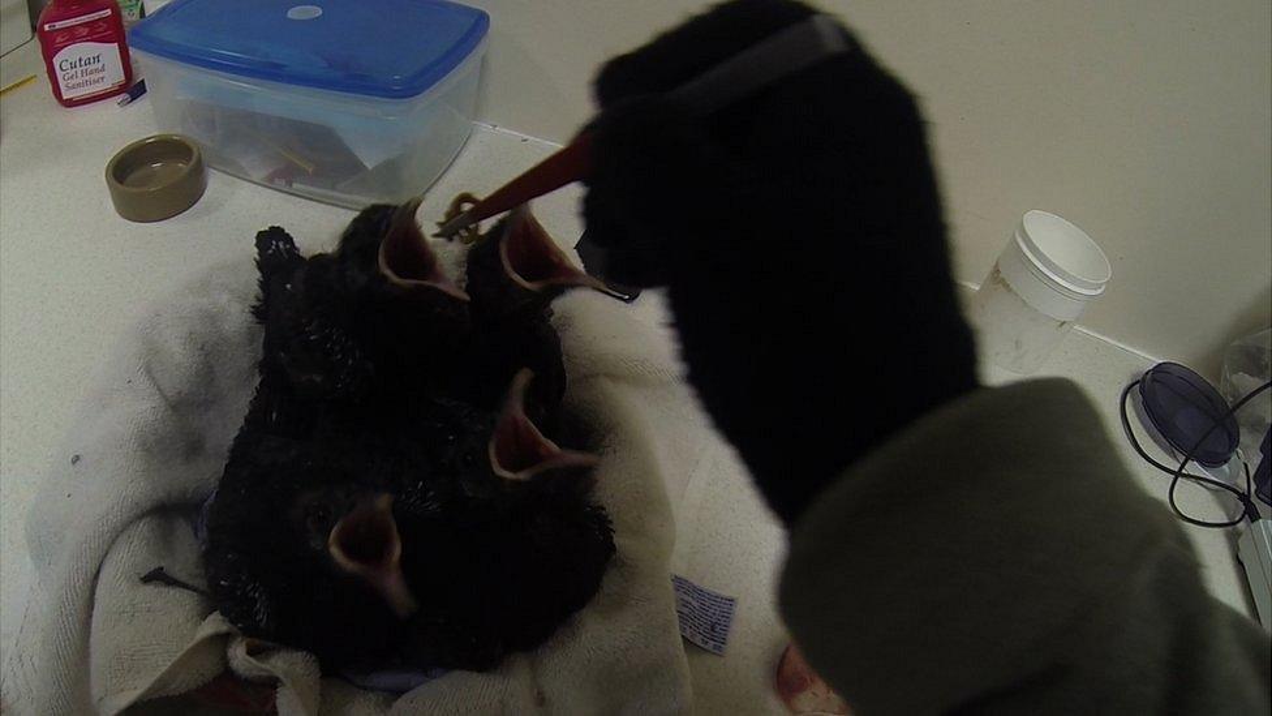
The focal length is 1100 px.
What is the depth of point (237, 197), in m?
0.930
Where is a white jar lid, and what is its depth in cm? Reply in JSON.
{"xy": [1064, 253], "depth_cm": 80.0}
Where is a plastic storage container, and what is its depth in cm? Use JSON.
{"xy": [1036, 291], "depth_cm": 78.9}
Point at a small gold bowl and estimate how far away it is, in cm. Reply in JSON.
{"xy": [157, 178], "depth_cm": 92.1}
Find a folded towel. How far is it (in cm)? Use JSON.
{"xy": [183, 461], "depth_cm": 69.7}
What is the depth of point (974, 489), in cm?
46.5
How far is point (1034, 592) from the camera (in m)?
0.452
